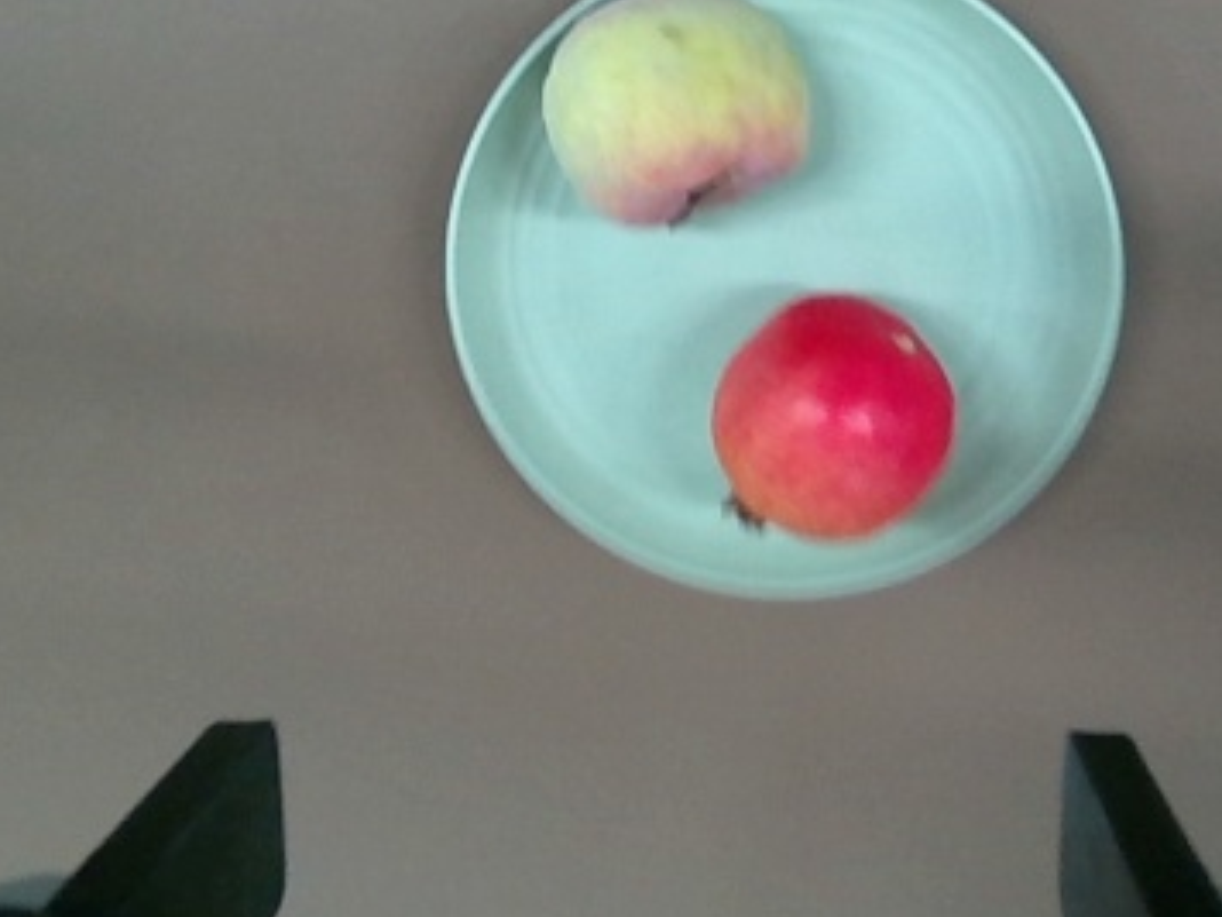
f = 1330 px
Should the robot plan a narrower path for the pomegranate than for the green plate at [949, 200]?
Yes
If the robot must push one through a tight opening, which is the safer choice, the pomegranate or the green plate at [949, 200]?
The pomegranate
